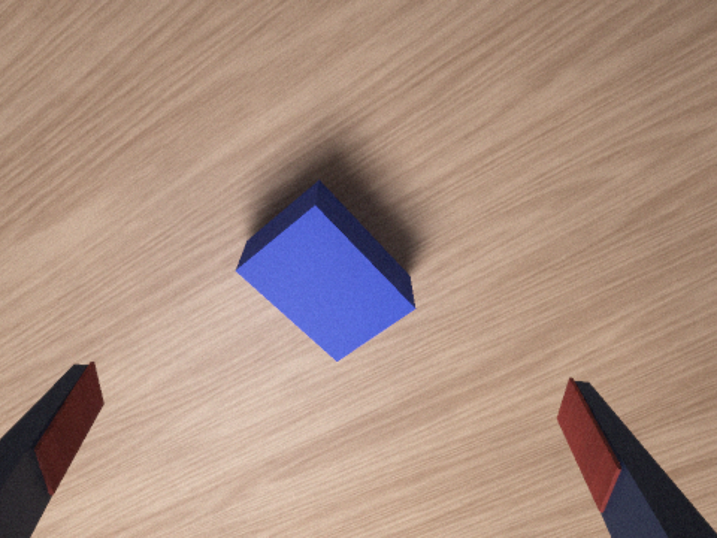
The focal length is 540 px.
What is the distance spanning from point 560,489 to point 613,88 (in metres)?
0.183

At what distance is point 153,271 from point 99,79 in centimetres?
6.8

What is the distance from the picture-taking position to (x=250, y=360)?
21.8 cm

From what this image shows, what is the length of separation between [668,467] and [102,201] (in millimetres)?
263

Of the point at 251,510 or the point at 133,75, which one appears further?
the point at 251,510

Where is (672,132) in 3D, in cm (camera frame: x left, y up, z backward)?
(-9.8, 4.3, -17.2)

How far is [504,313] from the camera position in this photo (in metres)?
0.207

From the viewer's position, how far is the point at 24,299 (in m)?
0.203

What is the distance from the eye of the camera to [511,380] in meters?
0.224

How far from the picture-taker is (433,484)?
25.6 cm

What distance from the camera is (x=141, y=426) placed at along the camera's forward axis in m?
0.237

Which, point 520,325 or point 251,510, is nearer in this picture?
point 520,325

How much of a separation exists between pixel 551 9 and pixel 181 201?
0.422 feet

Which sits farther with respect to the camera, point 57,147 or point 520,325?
point 520,325

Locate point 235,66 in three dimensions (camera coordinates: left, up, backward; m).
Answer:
(0.037, 0.061, -0.162)

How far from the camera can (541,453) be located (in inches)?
9.66

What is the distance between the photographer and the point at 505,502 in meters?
0.262

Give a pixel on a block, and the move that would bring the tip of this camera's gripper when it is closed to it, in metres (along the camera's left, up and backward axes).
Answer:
(327, 274), offset (0.005, 0.023, -0.064)
